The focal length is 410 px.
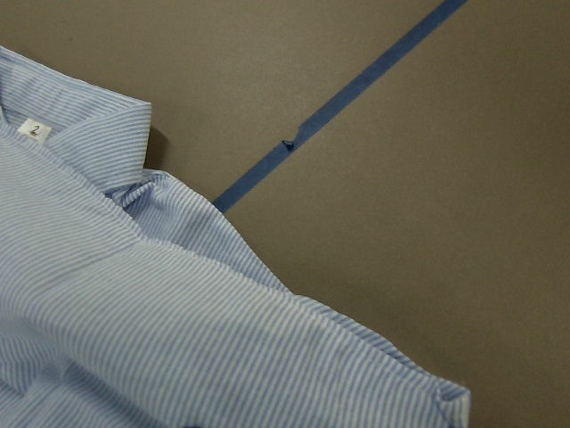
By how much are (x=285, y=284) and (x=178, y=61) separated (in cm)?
16.5

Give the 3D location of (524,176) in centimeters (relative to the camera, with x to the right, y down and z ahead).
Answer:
(11.2, -1.7, 19.4)

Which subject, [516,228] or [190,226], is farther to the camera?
[190,226]

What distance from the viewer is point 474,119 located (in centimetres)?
20.9

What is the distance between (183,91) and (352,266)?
0.501 ft

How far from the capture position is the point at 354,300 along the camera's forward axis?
189 millimetres

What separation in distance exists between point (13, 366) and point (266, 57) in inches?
8.56

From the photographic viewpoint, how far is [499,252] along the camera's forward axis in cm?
18.4

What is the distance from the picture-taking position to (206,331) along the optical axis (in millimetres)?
167

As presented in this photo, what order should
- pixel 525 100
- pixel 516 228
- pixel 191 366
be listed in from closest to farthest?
pixel 191 366
pixel 516 228
pixel 525 100

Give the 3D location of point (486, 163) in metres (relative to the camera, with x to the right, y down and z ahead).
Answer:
(0.097, -0.024, 0.199)

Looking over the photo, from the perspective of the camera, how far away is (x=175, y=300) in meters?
0.175

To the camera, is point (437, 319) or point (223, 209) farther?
point (223, 209)

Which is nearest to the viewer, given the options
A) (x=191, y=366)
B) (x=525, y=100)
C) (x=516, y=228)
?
(x=191, y=366)

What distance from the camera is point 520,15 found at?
0.734 feet

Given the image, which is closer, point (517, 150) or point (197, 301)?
point (197, 301)

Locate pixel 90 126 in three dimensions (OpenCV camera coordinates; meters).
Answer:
(-0.114, -0.050, 0.240)

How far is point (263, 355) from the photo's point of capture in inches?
6.44

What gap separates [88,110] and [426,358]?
23.9cm

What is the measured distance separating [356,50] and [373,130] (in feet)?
0.181

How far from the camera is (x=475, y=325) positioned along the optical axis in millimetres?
176

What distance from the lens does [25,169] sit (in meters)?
0.237

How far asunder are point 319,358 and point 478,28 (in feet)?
0.638
